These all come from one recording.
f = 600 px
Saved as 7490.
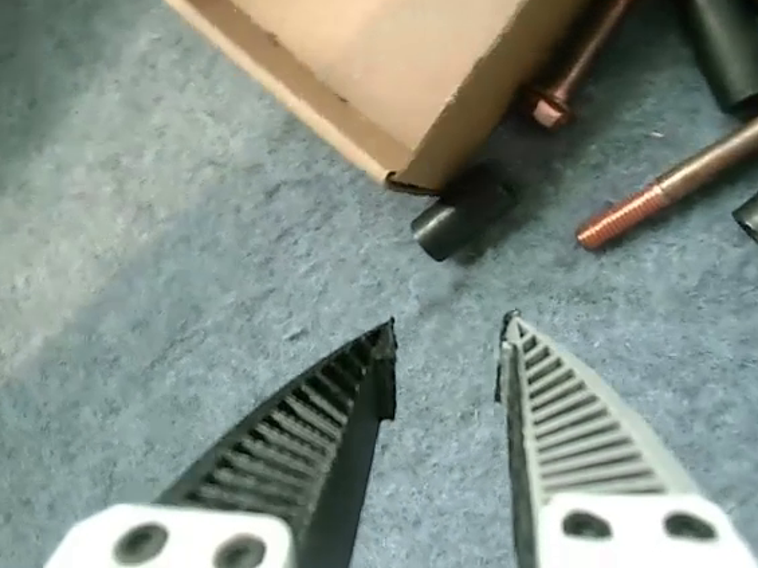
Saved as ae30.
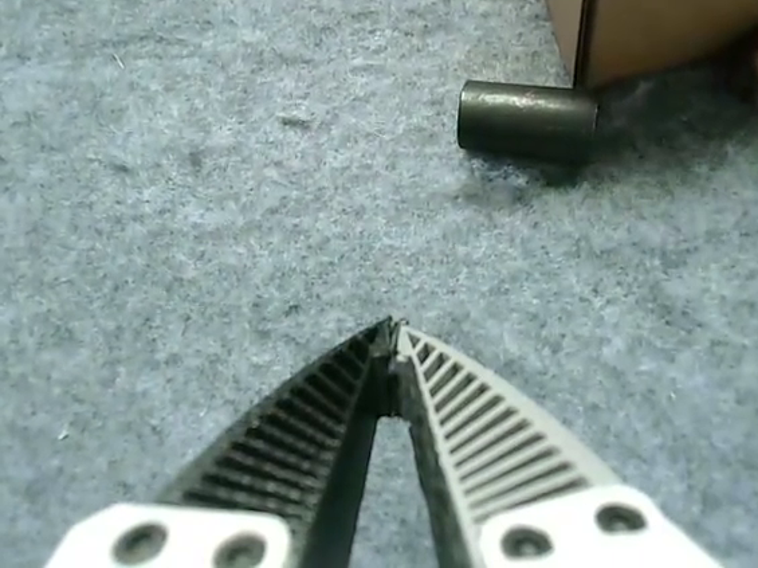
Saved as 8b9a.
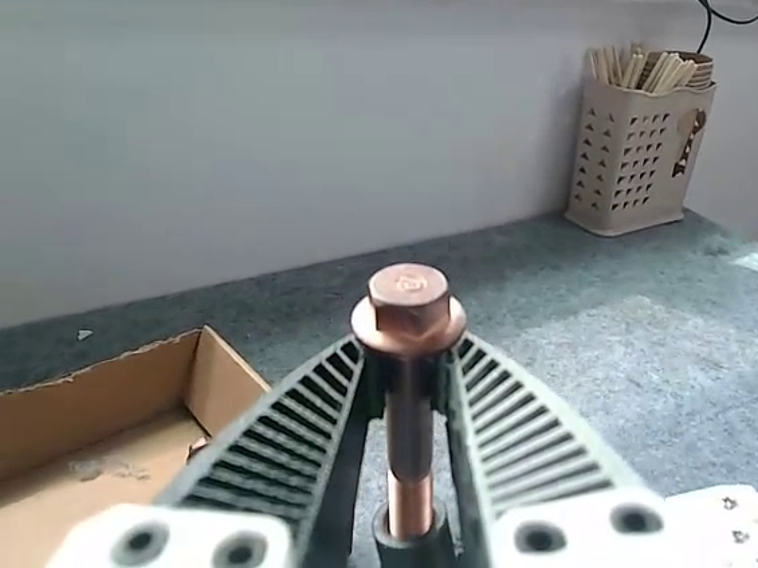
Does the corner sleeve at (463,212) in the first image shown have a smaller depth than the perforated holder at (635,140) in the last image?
Yes.
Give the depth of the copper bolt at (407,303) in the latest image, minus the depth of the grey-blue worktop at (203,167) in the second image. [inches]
-2.5 inches.
